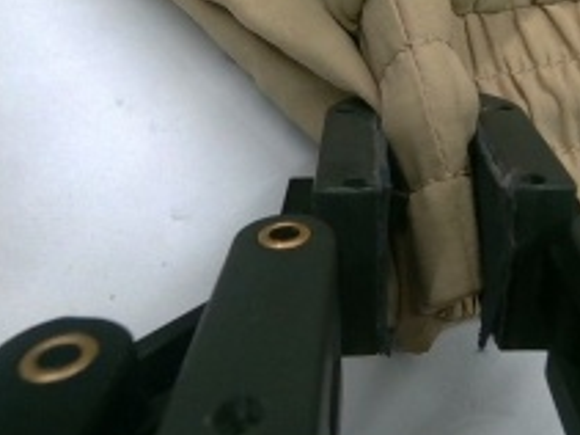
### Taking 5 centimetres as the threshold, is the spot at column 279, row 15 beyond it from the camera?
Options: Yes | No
Yes

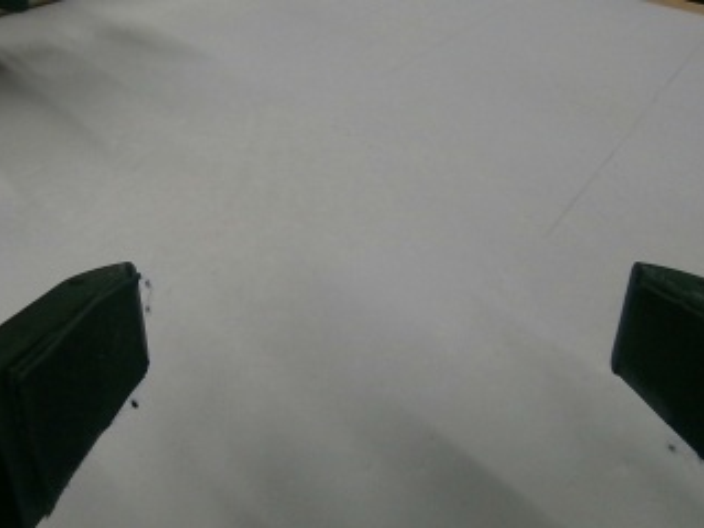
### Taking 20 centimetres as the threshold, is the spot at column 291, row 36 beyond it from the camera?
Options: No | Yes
Yes

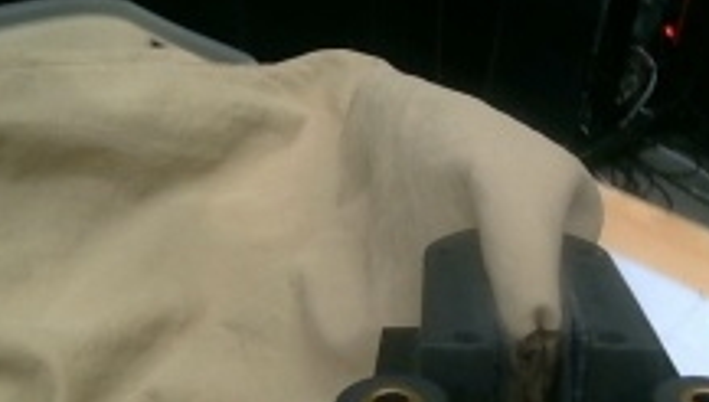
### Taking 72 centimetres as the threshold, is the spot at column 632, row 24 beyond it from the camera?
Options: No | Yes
Yes

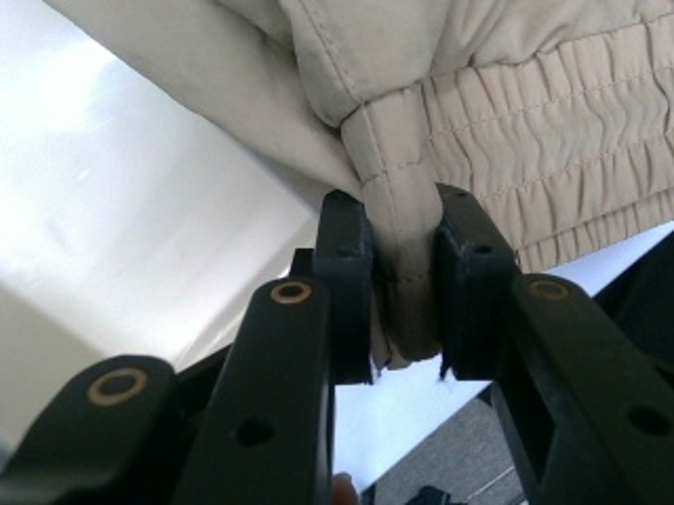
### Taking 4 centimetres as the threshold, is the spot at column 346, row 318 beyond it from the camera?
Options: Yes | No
Yes

